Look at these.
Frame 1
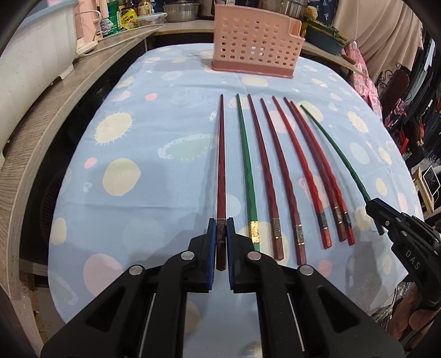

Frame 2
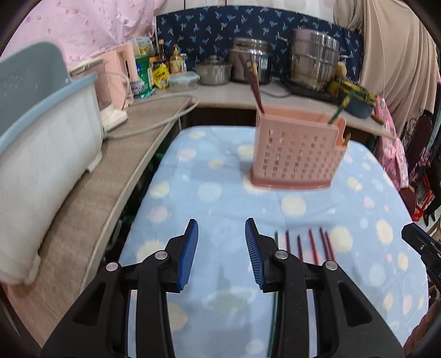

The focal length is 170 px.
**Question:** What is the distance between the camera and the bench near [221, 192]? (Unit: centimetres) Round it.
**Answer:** 32 cm

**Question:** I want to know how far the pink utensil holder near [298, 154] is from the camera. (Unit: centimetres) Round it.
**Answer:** 27 cm

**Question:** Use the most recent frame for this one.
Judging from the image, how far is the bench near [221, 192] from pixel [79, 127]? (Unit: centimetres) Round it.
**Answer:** 28 cm

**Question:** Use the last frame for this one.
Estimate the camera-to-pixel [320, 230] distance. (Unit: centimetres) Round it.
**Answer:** 25 cm

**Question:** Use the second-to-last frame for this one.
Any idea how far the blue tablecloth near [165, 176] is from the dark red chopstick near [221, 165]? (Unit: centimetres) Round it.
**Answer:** 6 cm

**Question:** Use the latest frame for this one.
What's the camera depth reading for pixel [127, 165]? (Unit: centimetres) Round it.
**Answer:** 28 cm

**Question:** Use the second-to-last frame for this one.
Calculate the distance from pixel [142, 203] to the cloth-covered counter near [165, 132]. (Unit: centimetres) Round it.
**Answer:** 9 cm

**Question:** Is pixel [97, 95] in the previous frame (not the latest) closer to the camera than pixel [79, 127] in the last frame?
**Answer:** no

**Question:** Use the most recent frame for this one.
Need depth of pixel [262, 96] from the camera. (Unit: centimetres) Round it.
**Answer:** 64 cm

